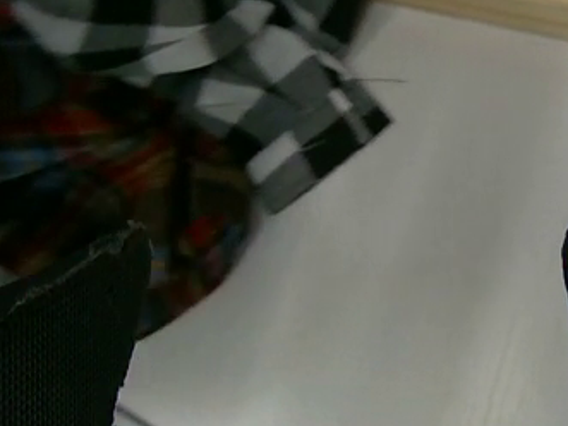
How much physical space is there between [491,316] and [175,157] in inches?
8.47

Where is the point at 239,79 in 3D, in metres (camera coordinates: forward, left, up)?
(0.440, 0.029, 0.087)

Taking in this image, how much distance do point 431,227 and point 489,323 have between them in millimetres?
68

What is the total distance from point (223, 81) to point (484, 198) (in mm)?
181

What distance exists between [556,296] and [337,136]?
173 mm

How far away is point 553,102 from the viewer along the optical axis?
0.39 metres

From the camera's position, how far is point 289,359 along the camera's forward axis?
44.3cm

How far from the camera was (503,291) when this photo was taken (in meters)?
0.39

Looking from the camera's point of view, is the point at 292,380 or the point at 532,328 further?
the point at 292,380

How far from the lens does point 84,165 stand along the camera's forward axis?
1.333 feet

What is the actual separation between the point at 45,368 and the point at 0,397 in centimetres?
1.2

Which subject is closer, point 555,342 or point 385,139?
point 555,342

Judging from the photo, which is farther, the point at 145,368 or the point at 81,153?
the point at 145,368

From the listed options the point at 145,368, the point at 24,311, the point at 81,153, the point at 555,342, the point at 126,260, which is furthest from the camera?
the point at 145,368

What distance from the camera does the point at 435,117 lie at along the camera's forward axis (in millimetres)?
429

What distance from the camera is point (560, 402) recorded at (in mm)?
361

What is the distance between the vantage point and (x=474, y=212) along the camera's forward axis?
0.40 metres

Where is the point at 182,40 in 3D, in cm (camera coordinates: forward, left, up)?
(37.8, 5.6, 9.7)

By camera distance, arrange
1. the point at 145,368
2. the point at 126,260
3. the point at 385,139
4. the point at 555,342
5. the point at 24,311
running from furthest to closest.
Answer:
the point at 145,368, the point at 385,139, the point at 555,342, the point at 126,260, the point at 24,311

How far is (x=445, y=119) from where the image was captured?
42.5 centimetres

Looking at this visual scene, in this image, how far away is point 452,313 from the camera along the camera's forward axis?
0.40m

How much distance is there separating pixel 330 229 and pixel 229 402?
12.9cm

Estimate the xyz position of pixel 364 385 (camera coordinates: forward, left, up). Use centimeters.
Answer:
(41.6, -5.0, -10.4)
